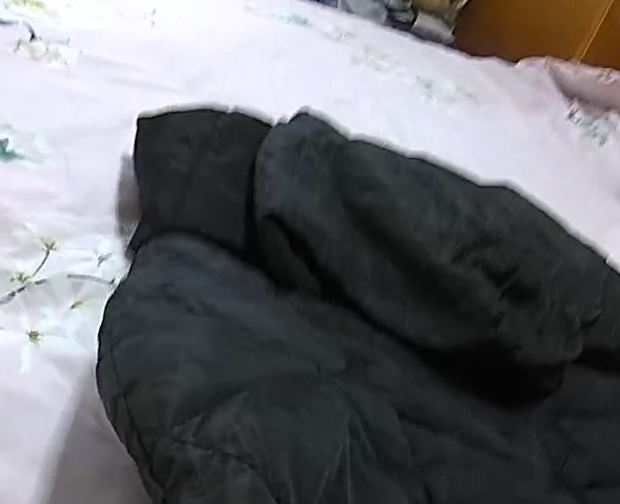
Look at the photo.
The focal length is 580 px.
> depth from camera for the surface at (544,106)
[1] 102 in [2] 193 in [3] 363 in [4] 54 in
4
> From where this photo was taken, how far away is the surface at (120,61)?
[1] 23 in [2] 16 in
1
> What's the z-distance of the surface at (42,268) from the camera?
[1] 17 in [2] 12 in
2
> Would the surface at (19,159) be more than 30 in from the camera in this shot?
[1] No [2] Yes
1
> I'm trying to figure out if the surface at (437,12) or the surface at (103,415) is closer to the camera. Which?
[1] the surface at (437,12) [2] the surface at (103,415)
2
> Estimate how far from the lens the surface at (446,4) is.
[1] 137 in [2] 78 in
2
